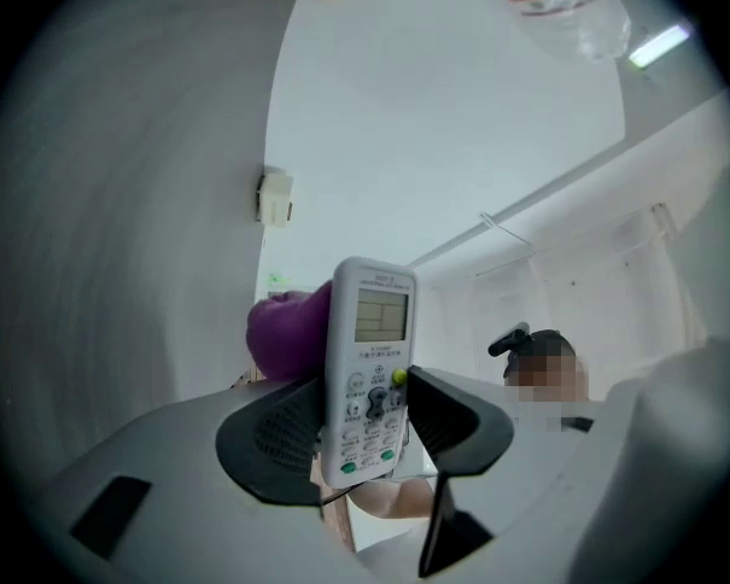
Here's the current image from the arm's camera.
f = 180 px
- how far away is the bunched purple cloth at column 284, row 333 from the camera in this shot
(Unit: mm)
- I'd estimate 85 millimetres.
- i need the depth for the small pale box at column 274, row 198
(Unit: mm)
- I'd estimate 600 millimetres.
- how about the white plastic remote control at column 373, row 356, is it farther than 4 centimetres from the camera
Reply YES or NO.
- YES.
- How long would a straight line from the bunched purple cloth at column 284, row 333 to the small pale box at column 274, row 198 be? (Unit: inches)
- ~27.8 inches
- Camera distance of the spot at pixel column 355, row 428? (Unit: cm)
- It's 7.8 centimetres away.
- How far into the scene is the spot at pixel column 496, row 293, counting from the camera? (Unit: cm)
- It's about 197.0 centimetres away.
